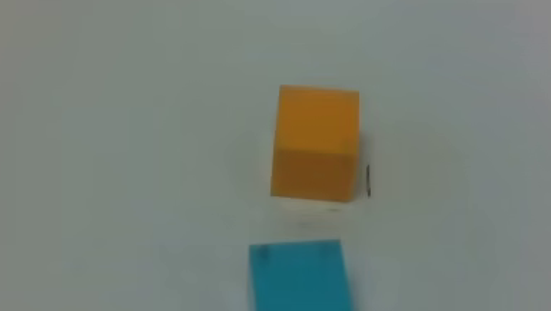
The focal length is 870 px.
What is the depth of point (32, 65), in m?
0.483
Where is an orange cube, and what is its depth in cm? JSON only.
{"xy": [317, 146], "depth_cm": 40.3}
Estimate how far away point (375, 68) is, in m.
0.493
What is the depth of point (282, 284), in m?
0.361
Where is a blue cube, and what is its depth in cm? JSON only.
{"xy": [299, 290], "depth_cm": 36.0}
